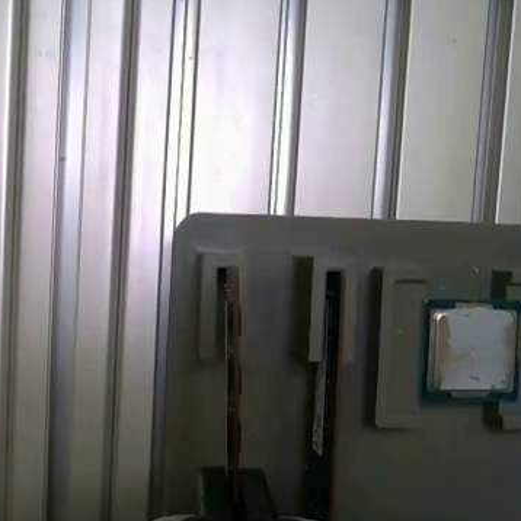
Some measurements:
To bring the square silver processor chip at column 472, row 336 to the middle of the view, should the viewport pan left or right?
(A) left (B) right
B
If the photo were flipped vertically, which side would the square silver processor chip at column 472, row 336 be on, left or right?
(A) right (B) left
A
